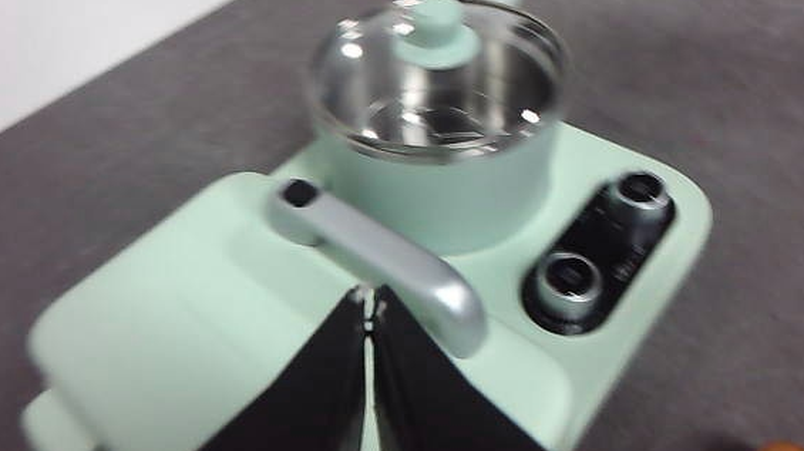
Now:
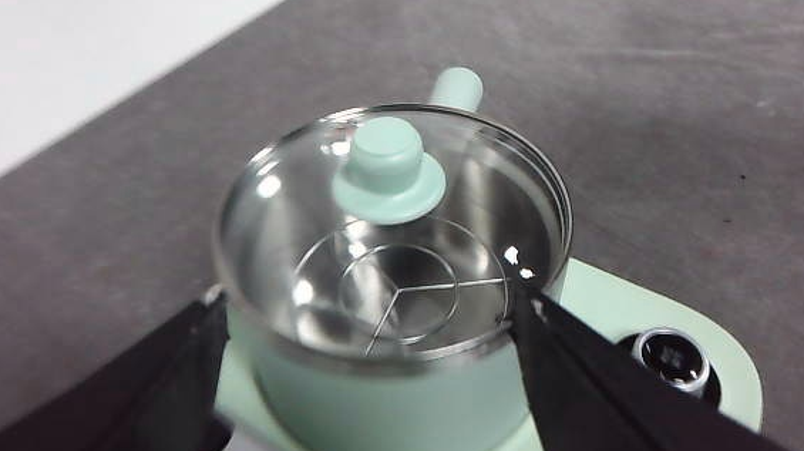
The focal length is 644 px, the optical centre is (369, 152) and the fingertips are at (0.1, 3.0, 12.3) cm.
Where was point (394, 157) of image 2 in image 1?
[440, 20]
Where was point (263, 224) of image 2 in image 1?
[346, 76]
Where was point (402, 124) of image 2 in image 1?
out of view
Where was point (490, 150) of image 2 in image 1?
[513, 32]
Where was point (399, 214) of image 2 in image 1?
[440, 62]
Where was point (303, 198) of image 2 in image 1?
[373, 63]
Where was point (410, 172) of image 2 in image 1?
[451, 32]
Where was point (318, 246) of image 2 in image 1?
[381, 108]
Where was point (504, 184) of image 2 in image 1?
[522, 56]
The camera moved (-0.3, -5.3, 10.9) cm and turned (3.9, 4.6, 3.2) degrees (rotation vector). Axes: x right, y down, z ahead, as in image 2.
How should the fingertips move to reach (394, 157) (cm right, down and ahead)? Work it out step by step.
In image 1: (440, 20)
Lens distortion: small
Corrected for the turn = (440, 20) rotated by (-3.9, -4.6, -3.2) degrees = (381, 63)
Parallax in y = 63 − 157 = -94 px
Pixels from centre = 63 − 152 = -89 px
Depth = (focal length × move down − pixels from centre × move ahead) ÷ parallax = (644 × (-5.3) − (-89) × 10.9) ÷ (-94) = (-3413.2 − (-970.1)) ÷ (-94) = -2443.1 ÷ (-94) = 26.0 cm
Right of the camera = (x − centre x) × depth ÷ focal length = (394 − 369) × 26.0 ÷ 644 = 1.0 cm
Down from the camera = (y − centre y) × depth ÷ focal length = (157 − 152) × 26.0 ÷ 644 = 0.2 cm
Offset = (right, down, depth) − fingertips = (1.0, 0.2, 26.0) − (0.1, 3.0, 12.3) = (0.9, -2.8, 13.7) cm
Between the fingers? no
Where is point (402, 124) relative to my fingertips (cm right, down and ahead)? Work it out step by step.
In image 1: out of view, so can't triangulate
Estimated depth ≈ 27.5 cm
Right of the camera = (x − centre x) × depth ÷ focal length = (402 − 369) × 27.5 ÷ 644 = 1.4 cm
Down from the camera = (y − centre y) × depth ÷ focal length = (124 − 152) × 27.5 ÷ 644 = -1.2 cm
Offset = (right, down, depth) − fingertips = (1.4, -1.2, 27.5) − (0.1, 3.0, 12.3) = (1.3, -4.2, 15.2) cm
Between the fingers? no
